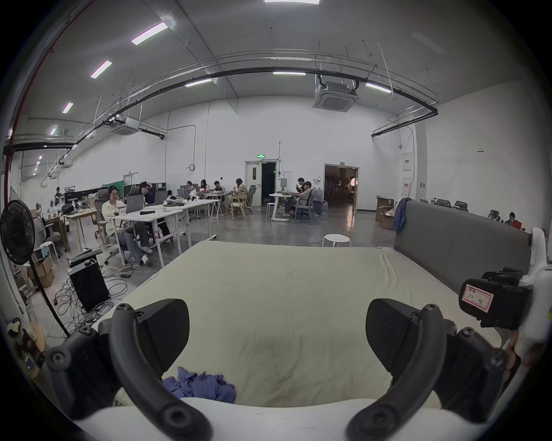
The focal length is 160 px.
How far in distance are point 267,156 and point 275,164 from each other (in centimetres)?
48.7

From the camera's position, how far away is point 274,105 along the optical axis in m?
6.26

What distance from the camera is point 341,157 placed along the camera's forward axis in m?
6.64

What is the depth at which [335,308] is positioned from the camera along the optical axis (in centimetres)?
68.1

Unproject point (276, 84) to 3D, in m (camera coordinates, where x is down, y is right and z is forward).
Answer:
(-5.564, 0.014, 5.174)

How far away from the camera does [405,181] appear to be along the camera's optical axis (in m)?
6.17

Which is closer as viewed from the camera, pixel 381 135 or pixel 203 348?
pixel 203 348

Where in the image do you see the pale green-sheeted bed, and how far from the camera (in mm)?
(286,298), 773 mm

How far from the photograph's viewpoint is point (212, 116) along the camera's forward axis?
21.130 feet

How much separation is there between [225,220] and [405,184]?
8.05 metres

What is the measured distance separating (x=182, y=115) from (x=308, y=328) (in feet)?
31.89

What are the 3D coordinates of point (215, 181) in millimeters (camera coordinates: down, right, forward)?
(-1659, -2541, 6414)

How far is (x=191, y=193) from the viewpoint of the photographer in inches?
108.30

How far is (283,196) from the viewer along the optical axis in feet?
15.16

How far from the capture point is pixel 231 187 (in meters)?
7.14

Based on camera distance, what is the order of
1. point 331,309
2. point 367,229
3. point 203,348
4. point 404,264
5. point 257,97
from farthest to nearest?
point 257,97
point 367,229
point 404,264
point 331,309
point 203,348

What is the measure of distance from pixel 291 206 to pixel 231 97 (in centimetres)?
532.4

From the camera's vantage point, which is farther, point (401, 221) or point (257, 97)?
point (257, 97)
